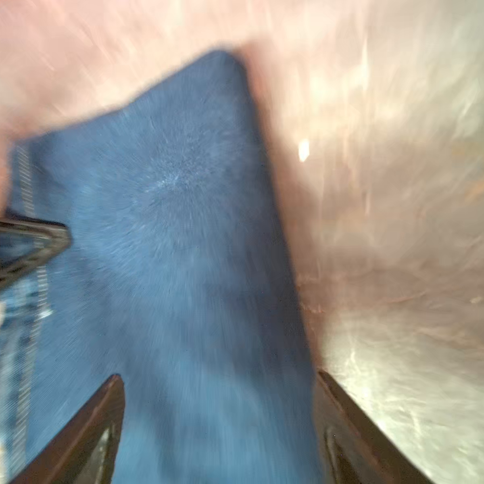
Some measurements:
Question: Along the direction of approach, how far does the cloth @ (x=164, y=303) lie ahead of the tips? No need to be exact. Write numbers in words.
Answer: seven centimetres

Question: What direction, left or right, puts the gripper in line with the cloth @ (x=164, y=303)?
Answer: left

